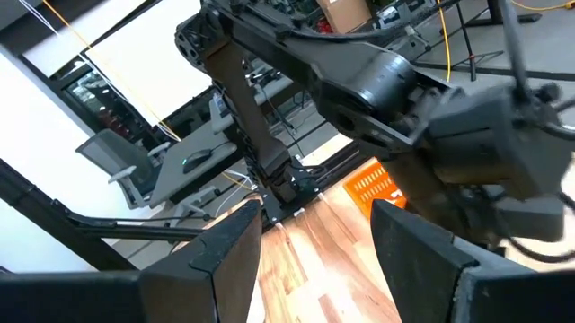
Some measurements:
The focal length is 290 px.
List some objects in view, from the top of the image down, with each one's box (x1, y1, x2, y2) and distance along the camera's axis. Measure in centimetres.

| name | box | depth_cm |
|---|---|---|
| black tripod | [467, 0, 542, 27] | 267.7 |
| black tripod | [451, 3, 504, 82] | 238.7 |
| gray desk | [150, 122, 237, 207] | 105.3 |
| black office chair | [75, 129, 170, 209] | 258.7 |
| black computer mouse | [182, 149, 212, 174] | 101.2 |

